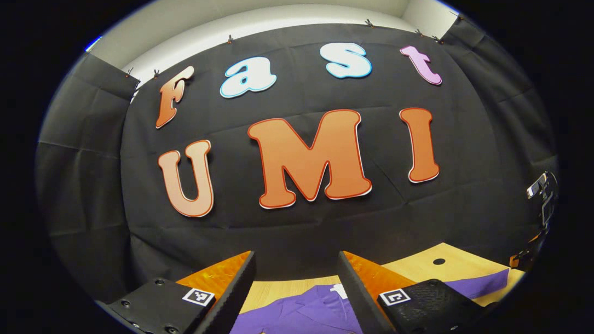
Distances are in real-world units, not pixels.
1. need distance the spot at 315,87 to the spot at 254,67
Estimated: 11.3in.
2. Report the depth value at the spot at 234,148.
It's about 23.1in away.
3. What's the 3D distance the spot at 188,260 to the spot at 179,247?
Best guess: 3.6in.
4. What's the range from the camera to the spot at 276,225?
I'd estimate 22.8in.
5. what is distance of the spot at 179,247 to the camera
Close to 23.6in.
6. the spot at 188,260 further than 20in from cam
Yes
